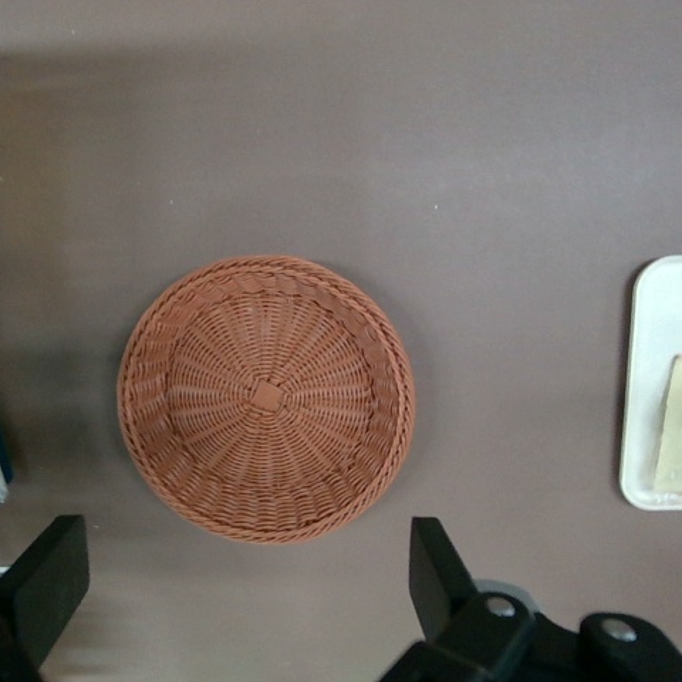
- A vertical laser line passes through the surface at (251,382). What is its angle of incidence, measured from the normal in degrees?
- 3°
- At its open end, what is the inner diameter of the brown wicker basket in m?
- 0.274 metres
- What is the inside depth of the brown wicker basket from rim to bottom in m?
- 0.045 metres
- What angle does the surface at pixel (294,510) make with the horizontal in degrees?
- 49°
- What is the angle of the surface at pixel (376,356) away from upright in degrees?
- 32°
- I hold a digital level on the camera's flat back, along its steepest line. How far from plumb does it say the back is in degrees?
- 80°
